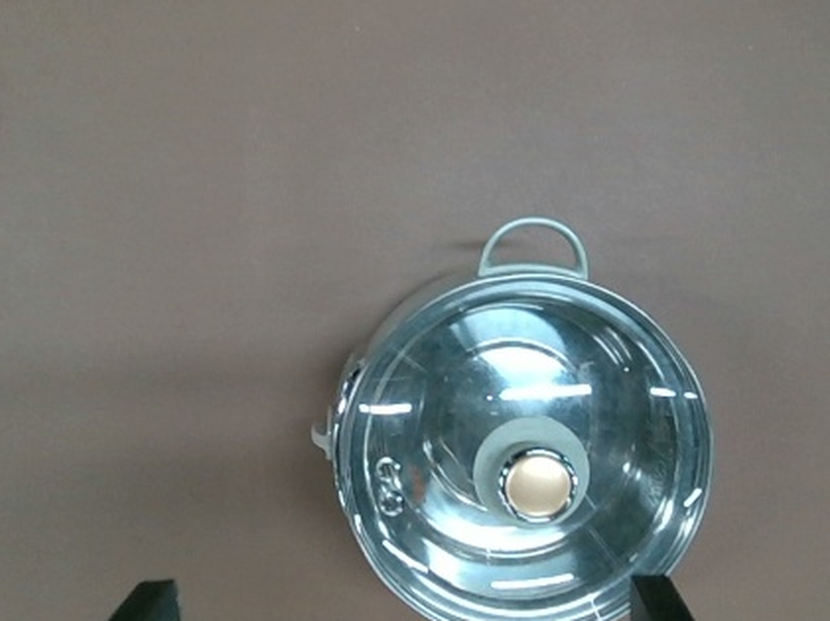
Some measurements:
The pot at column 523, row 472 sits 28cm from the gripper's fingertips.
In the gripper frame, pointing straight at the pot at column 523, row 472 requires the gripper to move down.
